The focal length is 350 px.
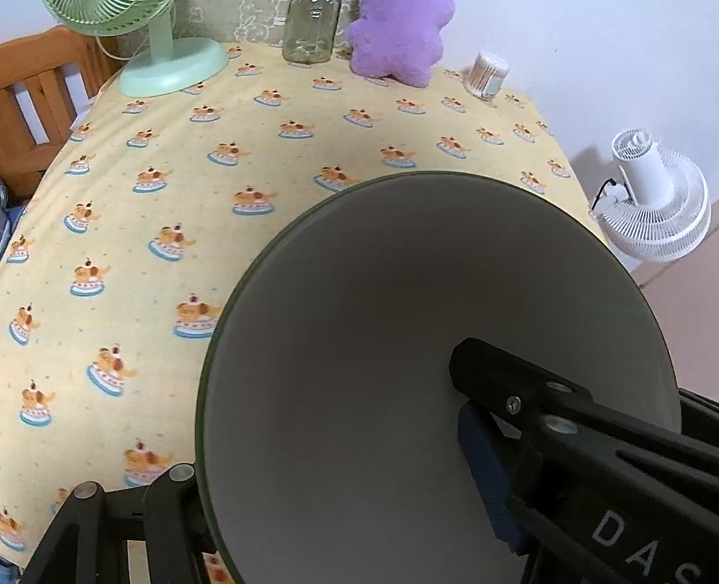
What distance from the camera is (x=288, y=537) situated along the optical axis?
0.067m

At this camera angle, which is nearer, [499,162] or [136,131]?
[136,131]

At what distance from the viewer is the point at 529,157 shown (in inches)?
17.01

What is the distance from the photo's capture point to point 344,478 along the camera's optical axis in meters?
0.094

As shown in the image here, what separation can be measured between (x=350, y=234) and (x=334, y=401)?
0.049 meters

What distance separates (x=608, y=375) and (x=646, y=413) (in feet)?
0.063

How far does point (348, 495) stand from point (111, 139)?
0.435 meters

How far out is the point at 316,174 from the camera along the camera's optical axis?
0.332 metres

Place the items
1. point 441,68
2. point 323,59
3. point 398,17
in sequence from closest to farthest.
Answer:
1. point 398,17
2. point 323,59
3. point 441,68

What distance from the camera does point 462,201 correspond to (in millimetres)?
91

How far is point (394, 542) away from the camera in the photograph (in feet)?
0.291

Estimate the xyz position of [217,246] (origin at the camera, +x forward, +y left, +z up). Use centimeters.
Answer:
(27.4, 11.7, 3.8)

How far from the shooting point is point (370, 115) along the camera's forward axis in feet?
1.304

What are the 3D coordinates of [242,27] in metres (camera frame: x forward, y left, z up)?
(0.441, 0.194, 0.442)

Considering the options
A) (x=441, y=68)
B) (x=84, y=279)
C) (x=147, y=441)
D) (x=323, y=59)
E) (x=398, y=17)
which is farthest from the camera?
(x=441, y=68)

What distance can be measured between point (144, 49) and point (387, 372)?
61.2 cm

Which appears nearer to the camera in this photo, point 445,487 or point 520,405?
point 520,405

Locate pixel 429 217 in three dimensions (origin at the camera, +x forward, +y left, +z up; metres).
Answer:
(0.093, -0.019, 0.020)

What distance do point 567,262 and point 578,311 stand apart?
0.017 meters

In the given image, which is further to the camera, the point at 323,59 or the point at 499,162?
the point at 323,59

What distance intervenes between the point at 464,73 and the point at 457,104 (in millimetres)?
141

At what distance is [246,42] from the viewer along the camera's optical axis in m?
0.463

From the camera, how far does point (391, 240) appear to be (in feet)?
0.304
